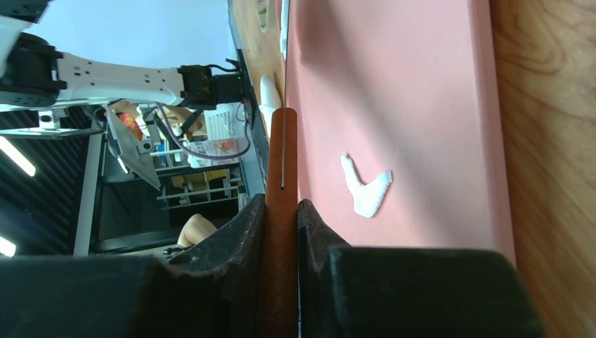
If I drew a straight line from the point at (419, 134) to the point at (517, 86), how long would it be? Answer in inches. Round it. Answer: 2 in
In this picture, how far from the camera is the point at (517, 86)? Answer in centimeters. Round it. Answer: 9 cm
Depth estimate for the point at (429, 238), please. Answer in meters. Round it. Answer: 0.14 m
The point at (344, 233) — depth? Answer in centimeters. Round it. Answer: 24 cm
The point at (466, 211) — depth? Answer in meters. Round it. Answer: 0.11 m
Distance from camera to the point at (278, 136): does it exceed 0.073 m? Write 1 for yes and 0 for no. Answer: 1
